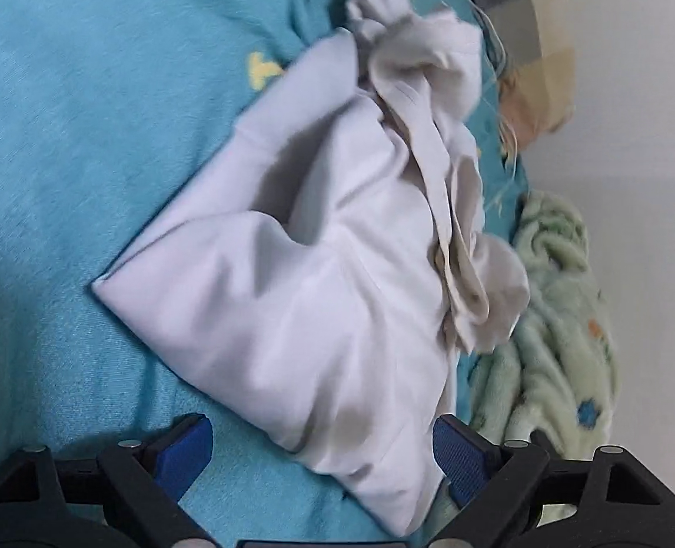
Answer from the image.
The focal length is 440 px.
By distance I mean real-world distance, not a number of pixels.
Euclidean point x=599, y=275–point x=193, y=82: 51.1 inches
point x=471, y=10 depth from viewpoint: 29.0 inches
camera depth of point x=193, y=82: 6.1 inches
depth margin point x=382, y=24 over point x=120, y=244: 4.5 inches
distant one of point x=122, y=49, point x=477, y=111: Point x=477, y=111
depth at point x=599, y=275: 45.1 inches
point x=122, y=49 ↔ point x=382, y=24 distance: 6.9 inches
